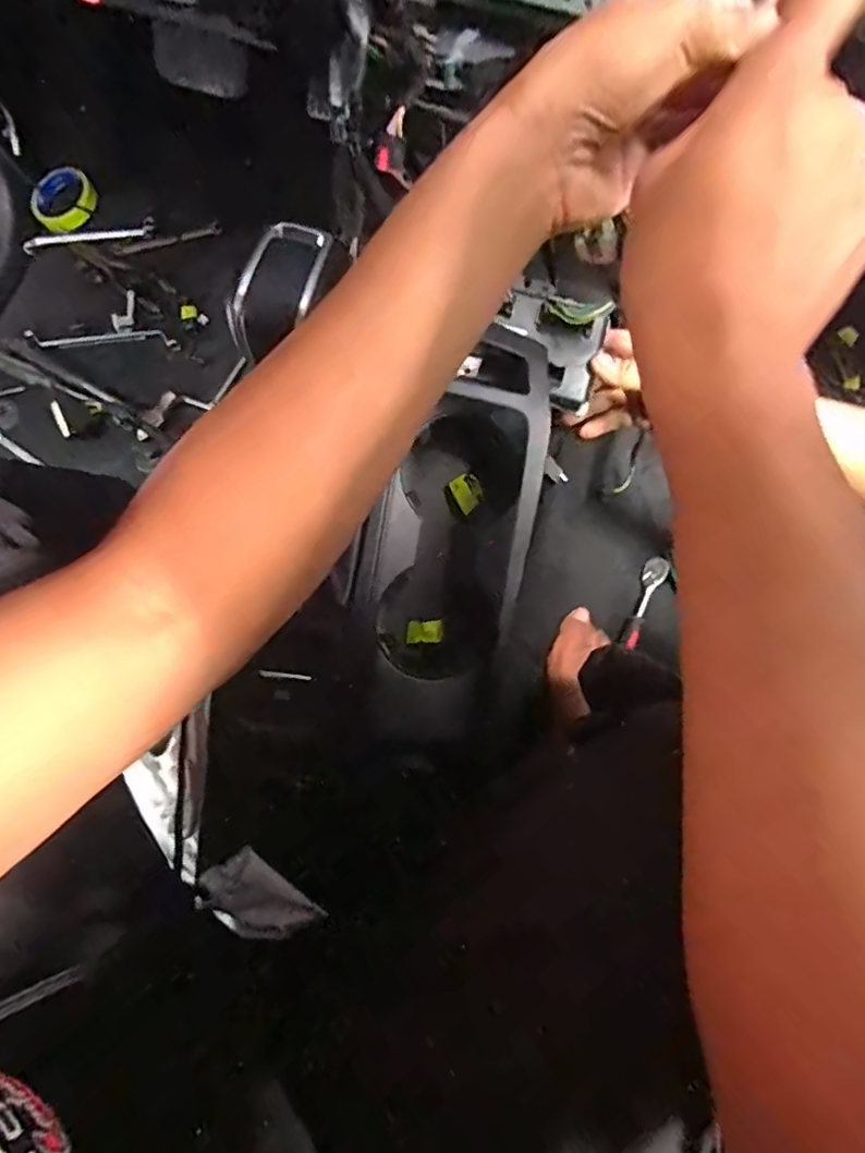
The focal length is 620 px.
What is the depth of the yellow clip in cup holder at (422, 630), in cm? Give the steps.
Opposite edges: (405, 633), (444, 631)
True size ≈ 3.2 cm
Size in the image = √((444 − 405)² + (633 − 631)²) = 39 px
Depth = focal length × true size ÷ size in the image = 620 × 3.2 ÷ 39 = 50.9 cm
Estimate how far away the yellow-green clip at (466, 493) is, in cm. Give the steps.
Opposite edges: (464, 473), (463, 517)
True size ≈ 3.6 cm
Size in the image = √((464 − 463)² + (517 − 473)²) = 44 px
Depth = focal length × true size ÷ size in the image = 620 × 3.6 ÷ 44 = 50.7 cm
